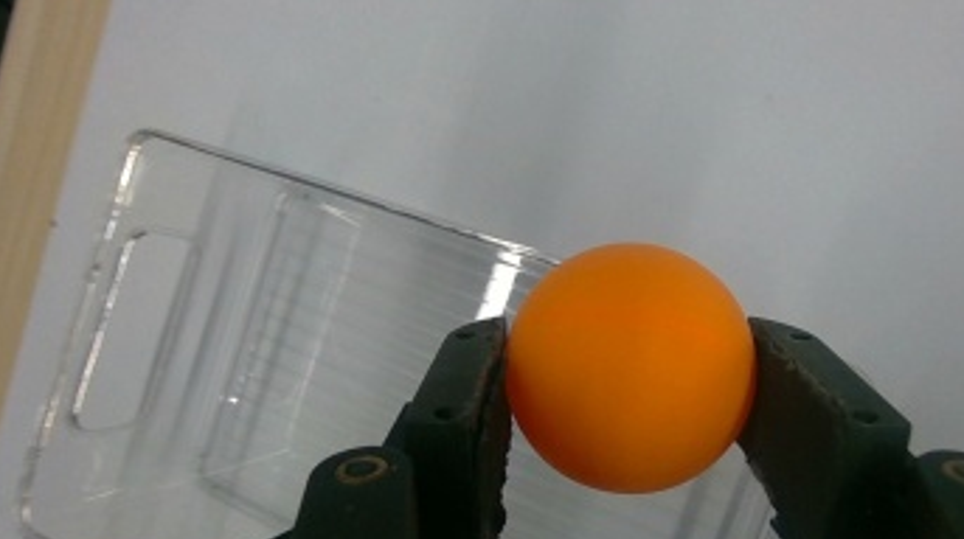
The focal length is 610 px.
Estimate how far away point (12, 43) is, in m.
0.352
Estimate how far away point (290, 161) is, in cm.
28.9
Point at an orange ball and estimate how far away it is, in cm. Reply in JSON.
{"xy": [628, 341], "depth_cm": 7.6}
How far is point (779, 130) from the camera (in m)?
0.238
